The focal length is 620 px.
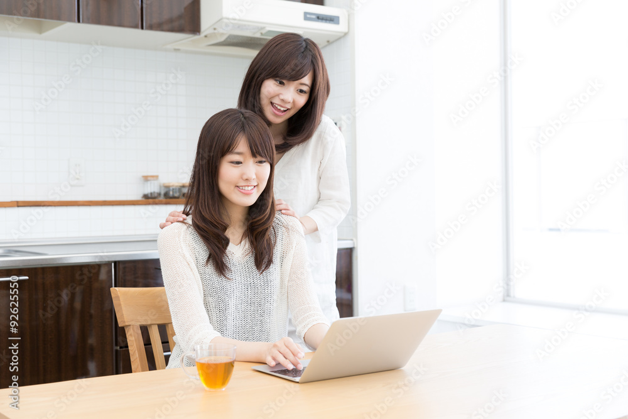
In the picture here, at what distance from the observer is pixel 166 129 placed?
10.4ft

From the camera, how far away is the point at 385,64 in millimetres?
2979

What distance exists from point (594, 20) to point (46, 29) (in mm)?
2696

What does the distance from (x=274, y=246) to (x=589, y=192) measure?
249 cm

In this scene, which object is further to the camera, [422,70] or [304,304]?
[422,70]

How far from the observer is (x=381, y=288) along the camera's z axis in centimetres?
295

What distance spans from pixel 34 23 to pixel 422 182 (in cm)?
194

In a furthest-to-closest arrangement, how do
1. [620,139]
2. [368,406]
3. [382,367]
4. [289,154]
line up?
[620,139], [289,154], [382,367], [368,406]

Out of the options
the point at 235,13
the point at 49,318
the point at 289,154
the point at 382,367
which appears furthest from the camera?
the point at 235,13

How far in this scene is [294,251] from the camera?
1429 mm

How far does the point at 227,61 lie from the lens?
3.34m

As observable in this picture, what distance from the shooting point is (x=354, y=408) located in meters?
0.87

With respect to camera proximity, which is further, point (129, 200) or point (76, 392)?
point (129, 200)

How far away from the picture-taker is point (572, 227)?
352 cm

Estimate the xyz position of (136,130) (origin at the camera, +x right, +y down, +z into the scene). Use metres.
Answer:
(-0.88, -0.39, 3.08)

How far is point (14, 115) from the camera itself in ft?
9.14

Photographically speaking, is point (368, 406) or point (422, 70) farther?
point (422, 70)

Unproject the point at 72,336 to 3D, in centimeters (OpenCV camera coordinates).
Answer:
(-84, 44, 217)

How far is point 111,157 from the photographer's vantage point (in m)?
3.01

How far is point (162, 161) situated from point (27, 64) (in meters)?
0.75

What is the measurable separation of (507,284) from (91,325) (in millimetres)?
2459

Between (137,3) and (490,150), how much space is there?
2.08 metres

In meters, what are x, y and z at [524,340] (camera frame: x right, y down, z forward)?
(0.45, 0.28, 1.34)
